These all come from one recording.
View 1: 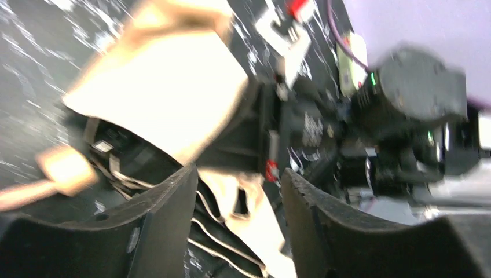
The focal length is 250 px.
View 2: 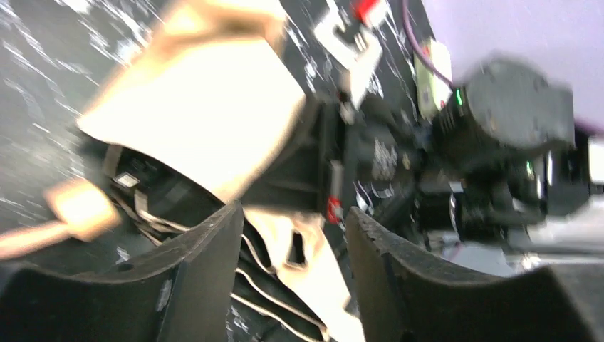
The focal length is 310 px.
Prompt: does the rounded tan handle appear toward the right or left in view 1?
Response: Left.

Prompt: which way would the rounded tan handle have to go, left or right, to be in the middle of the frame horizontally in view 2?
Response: Right.

